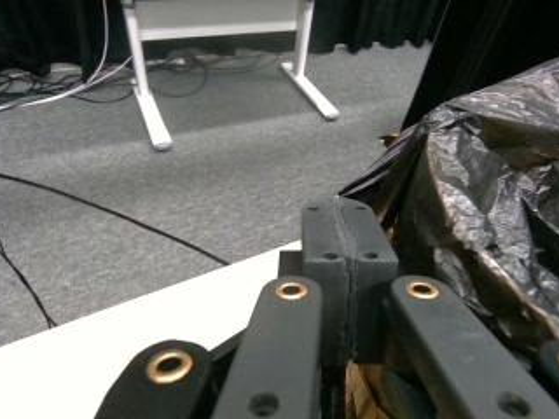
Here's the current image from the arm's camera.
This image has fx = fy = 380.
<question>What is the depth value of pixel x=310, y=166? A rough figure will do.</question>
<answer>58 in</answer>
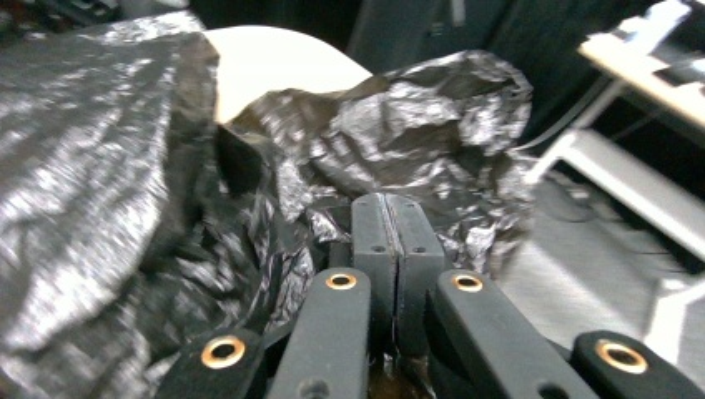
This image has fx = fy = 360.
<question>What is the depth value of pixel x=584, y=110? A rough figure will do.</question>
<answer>63 in</answer>
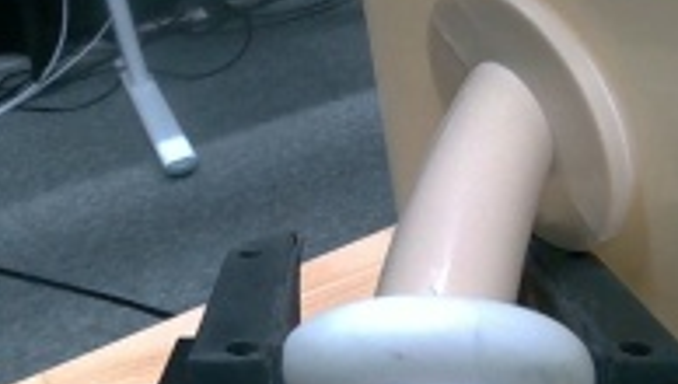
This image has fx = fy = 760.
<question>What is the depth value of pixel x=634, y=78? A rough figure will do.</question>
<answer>4 in</answer>
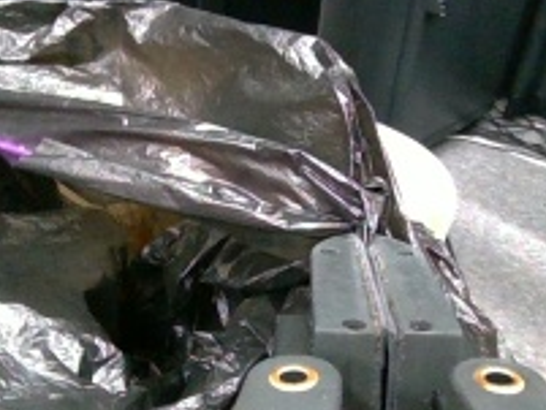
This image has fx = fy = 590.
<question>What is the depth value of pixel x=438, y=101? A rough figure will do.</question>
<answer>67 in</answer>
